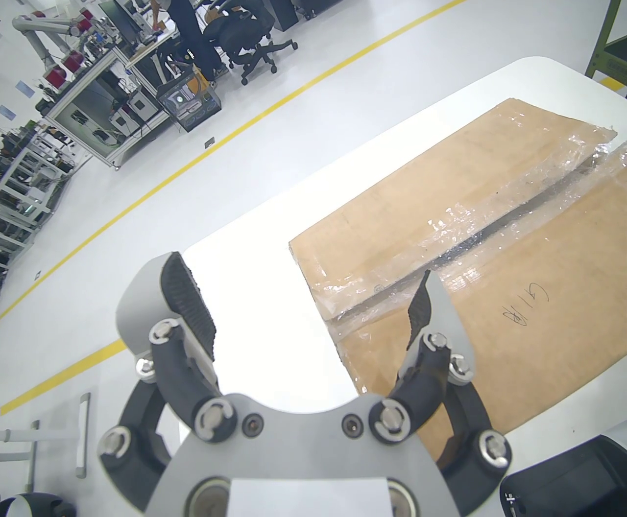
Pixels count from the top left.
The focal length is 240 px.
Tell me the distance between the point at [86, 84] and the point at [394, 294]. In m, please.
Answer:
3.60
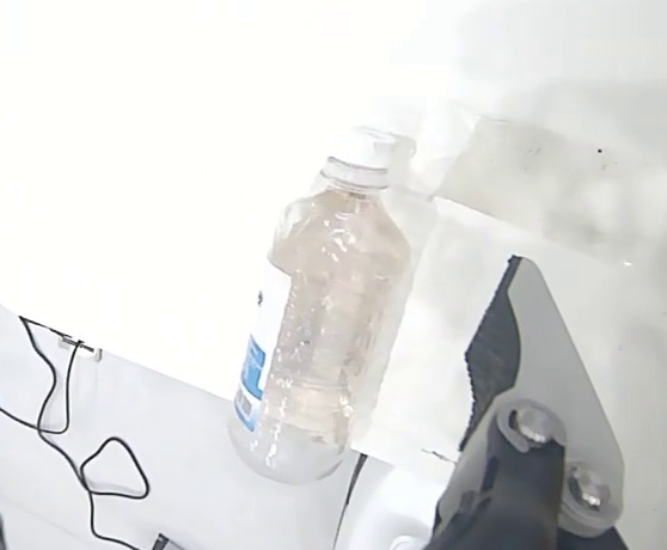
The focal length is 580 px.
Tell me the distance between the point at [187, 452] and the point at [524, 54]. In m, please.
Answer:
1.10
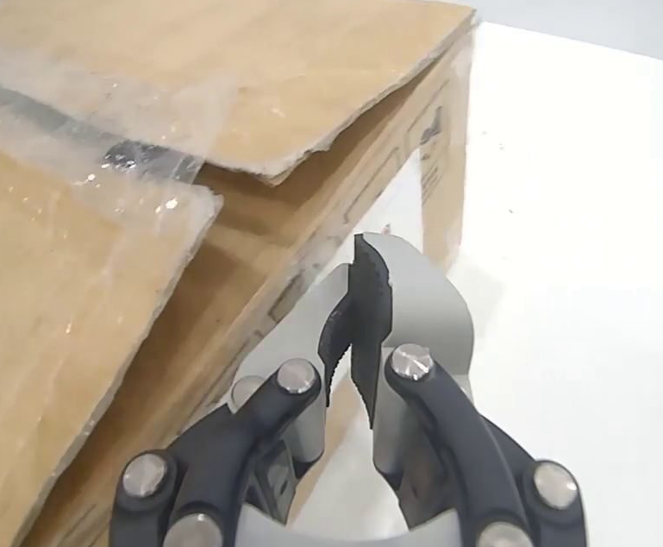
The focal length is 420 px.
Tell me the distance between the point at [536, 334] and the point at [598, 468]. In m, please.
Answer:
0.08
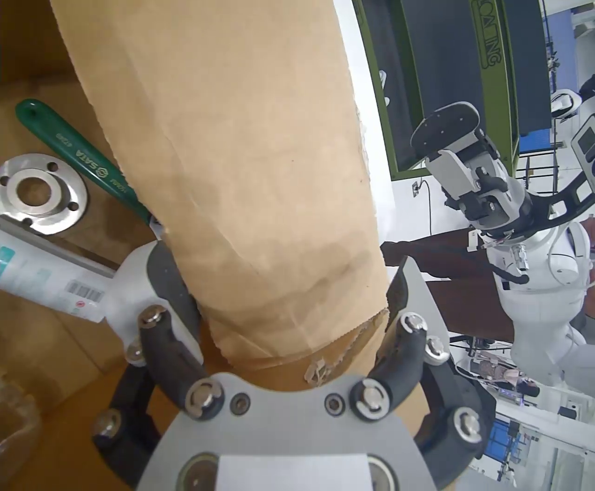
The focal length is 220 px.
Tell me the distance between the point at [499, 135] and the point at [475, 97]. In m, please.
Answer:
0.34
